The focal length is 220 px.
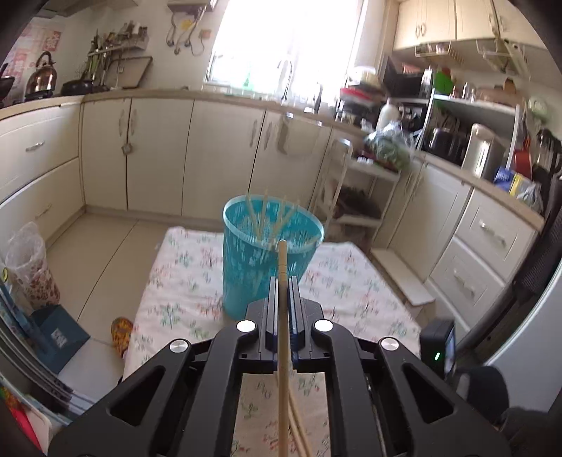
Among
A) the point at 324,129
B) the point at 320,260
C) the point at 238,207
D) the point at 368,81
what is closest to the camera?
the point at 238,207

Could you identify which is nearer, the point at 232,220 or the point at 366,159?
the point at 232,220

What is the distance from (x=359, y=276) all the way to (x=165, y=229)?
111.0 centimetres

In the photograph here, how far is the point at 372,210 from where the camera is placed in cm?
116.4

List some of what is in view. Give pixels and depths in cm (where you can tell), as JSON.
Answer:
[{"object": "wooden chopstick", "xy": [282, 316]}, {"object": "teal basket", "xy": [267, 260], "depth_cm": 22.9}]

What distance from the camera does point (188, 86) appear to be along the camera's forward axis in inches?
48.65

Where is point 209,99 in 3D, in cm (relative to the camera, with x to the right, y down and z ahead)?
(-35.2, -64.1, 89.9)

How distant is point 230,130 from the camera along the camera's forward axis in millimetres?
1002

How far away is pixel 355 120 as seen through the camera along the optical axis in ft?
4.018

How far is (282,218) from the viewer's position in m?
0.321

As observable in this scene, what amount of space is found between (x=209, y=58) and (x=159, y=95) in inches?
26.44

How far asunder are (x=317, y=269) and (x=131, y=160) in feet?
3.714

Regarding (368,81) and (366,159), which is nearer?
(366,159)

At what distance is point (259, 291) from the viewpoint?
0.257m

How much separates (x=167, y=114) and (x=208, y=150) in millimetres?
308

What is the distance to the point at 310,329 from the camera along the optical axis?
0.264 feet

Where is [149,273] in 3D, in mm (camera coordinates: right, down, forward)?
(-606, 207, 857)

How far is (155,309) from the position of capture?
0.270m
